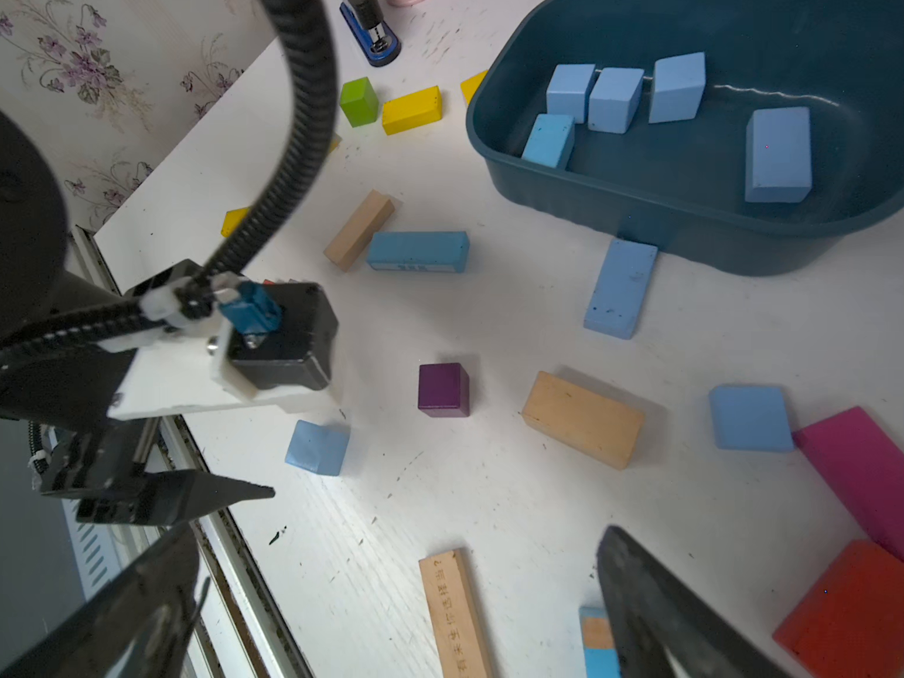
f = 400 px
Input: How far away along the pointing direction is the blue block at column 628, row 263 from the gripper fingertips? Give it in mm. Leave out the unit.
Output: 193
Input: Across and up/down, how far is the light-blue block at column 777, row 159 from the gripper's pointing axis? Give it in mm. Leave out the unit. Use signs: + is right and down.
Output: 242, -63
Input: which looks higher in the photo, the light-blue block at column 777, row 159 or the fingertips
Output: the light-blue block at column 777, row 159
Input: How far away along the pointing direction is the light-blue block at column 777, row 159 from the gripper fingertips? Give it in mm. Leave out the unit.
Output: 210
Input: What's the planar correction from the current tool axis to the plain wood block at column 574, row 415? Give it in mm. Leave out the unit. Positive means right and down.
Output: 101, 59
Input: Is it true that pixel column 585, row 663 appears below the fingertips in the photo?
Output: yes
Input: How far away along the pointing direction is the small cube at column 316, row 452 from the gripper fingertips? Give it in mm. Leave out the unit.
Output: 151
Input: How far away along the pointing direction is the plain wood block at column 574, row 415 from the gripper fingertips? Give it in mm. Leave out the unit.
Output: 122
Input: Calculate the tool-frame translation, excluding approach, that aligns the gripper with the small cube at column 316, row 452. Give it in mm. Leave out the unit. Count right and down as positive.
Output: -60, 114
